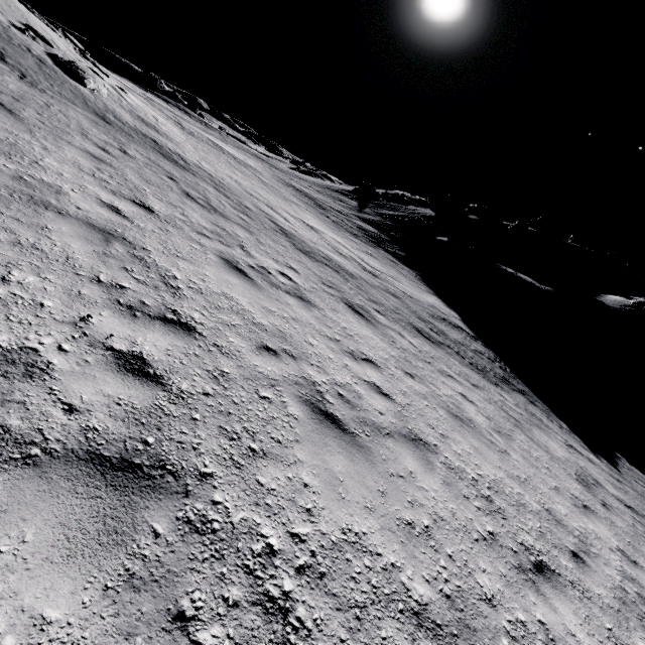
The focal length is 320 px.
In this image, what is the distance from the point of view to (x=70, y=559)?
5.98ft

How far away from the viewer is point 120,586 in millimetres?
1853

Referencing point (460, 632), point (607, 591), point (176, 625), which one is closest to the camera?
point (176, 625)

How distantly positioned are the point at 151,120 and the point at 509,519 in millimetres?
21478

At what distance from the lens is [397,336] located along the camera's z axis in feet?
33.7

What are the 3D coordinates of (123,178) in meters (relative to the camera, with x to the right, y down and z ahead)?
(-4.67, -3.37, 7.57)

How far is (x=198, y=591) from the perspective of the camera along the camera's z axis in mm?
2037

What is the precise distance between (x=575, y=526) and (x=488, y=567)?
3765mm

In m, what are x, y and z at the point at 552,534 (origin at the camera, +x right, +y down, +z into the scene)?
(3.78, 3.48, 5.29)

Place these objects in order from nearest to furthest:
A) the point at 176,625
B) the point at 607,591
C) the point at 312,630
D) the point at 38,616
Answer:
the point at 38,616, the point at 176,625, the point at 312,630, the point at 607,591

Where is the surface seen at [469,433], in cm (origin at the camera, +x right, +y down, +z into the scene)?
(311, 236, 685)

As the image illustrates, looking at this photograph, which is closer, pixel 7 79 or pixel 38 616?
pixel 38 616

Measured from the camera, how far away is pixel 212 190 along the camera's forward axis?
12.3 m

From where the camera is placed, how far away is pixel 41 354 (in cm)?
275

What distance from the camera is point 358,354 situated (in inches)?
275

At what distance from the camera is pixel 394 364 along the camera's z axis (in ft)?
25.7

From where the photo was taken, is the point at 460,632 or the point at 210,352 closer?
the point at 460,632

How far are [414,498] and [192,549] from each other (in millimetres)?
2808

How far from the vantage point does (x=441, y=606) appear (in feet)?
9.75

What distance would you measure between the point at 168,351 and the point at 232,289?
252 centimetres

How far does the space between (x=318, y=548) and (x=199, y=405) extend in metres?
1.72

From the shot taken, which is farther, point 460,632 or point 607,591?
point 607,591

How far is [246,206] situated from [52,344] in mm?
12174
